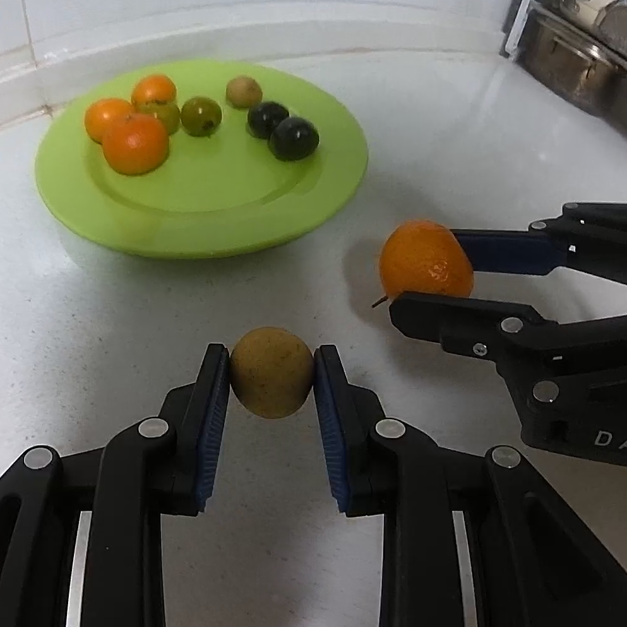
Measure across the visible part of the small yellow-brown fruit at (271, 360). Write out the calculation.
Actual span ≈ 2.9 cm
Edge pixels: (271, 326), (271, 419)
Span in pixels = 419 - 326 = 93 px
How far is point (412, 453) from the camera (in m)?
0.068
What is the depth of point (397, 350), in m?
0.172
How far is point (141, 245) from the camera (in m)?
0.176
